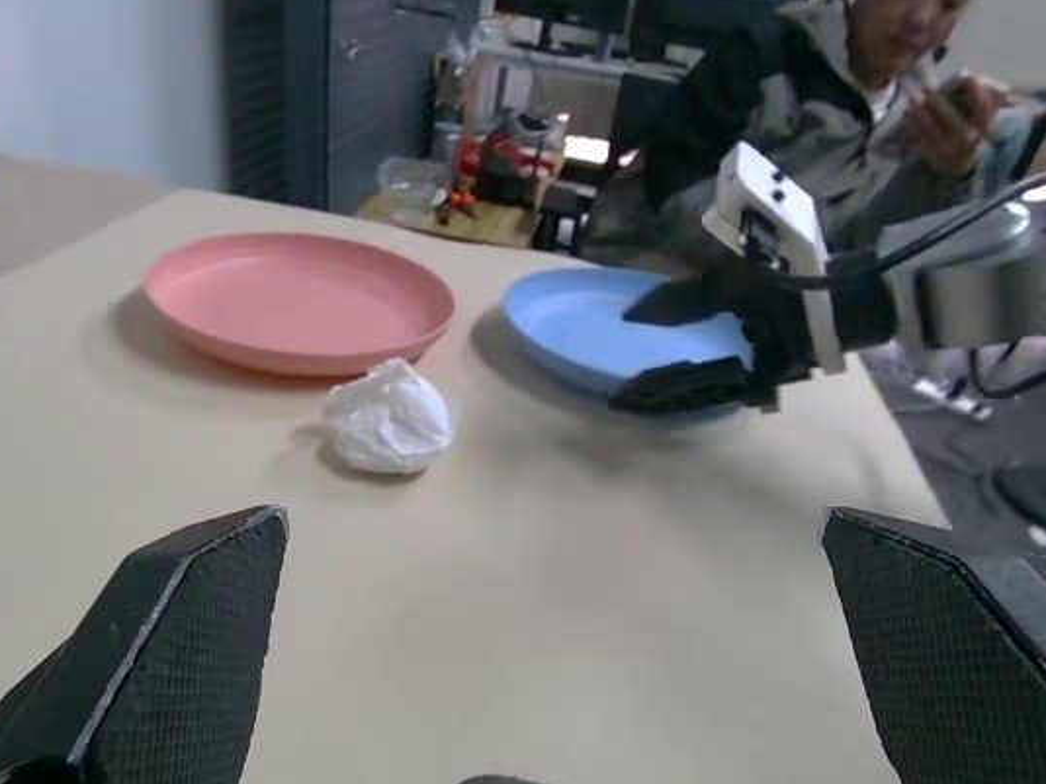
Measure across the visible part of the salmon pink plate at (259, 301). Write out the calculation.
True size ≈ 18.5 cm
Opposite edges: (146, 294), (453, 315)
Size in pixels = sqrt((453 - 146)^2 + (315 - 294)^2) = 308 px
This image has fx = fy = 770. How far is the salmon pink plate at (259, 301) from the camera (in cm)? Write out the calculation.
Depth = focal length * true size / size in pixels = 770 * 18.5 / 308 = 46.2 cm
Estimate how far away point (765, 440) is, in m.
0.450
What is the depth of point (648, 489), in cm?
38.9
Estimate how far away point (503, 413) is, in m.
0.435
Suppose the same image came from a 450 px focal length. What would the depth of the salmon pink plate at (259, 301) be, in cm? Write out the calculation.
Depth = focal length * true size / size in pixels = 450 * 18.5 / 308 = 27.0 cm
